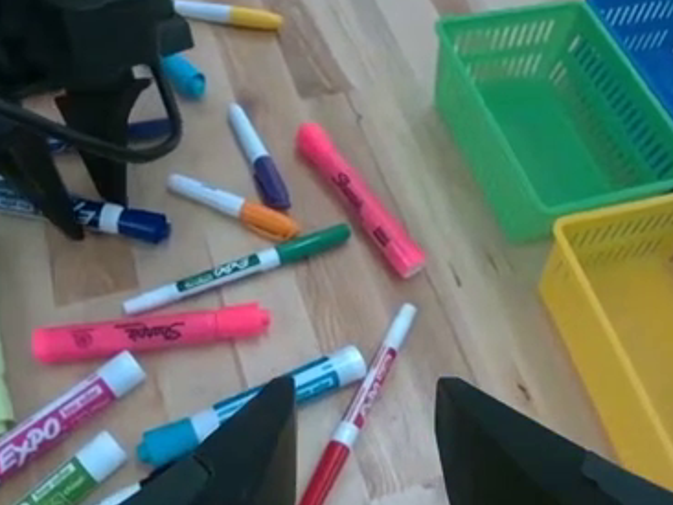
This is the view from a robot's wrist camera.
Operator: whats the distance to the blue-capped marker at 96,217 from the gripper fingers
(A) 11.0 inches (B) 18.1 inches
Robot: A
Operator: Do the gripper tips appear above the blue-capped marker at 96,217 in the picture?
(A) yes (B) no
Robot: B
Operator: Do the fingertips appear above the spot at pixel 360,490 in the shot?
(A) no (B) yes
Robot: B
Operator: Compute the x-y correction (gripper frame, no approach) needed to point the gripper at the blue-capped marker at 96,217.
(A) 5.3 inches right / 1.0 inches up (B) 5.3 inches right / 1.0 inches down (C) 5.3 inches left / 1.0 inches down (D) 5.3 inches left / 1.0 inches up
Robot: C
